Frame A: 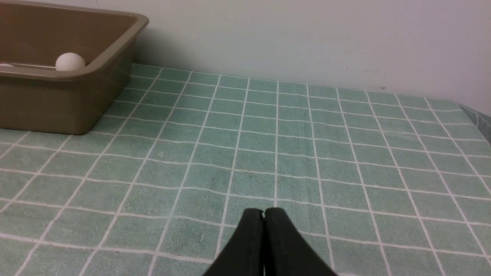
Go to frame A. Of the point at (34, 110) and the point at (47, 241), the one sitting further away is the point at (34, 110).
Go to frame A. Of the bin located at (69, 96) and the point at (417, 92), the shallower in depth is the bin located at (69, 96).
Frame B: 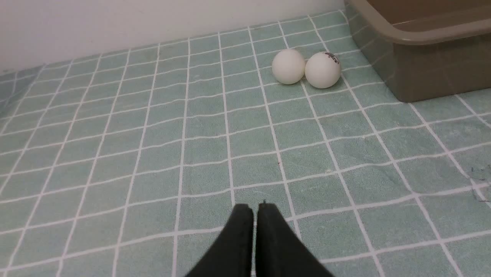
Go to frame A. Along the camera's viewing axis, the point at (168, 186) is 34.8 cm out.
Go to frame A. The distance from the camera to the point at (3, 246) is 28.4 cm.
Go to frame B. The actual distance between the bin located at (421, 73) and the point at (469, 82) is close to 5.4 cm.
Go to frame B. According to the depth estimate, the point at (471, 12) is 47.7 cm from the camera.
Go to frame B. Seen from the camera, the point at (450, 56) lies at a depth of 32.5 cm.
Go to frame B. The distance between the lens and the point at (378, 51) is 36.9 cm.
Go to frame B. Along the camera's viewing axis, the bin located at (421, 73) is 33.7 cm out.
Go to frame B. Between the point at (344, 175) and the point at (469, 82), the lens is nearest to the point at (344, 175).
